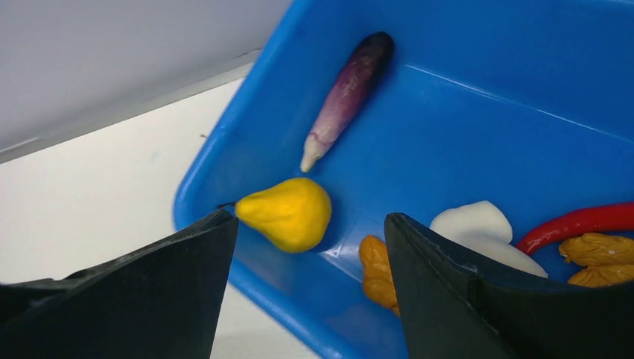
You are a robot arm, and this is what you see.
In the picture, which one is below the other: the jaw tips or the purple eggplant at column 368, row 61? the jaw tips
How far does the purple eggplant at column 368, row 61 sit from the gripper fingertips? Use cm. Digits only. 24.2
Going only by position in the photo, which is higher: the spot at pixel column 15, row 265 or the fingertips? the fingertips
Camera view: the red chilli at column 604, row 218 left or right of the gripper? right
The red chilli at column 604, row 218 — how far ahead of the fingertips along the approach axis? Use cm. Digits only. 5.7
